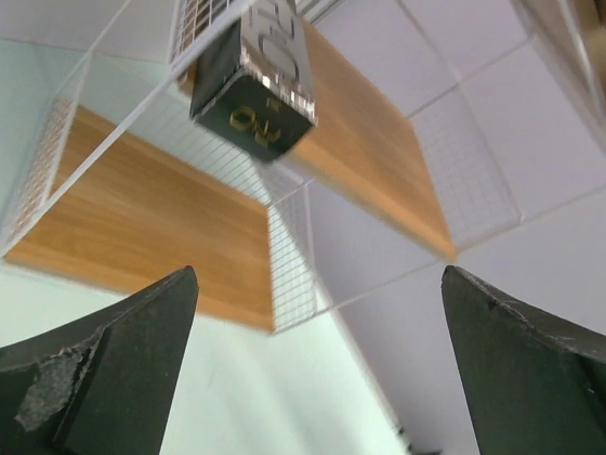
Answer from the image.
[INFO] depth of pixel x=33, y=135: 0.40 m.
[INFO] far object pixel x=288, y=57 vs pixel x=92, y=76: Pixel x=92, y=76.
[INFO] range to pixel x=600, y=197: 0.51 m.
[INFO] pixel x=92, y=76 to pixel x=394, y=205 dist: 0.37 m.
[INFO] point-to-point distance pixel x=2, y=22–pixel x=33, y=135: 0.11 m.
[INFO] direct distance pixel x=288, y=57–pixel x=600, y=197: 0.49 m.
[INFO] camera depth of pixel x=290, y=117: 0.20 m.
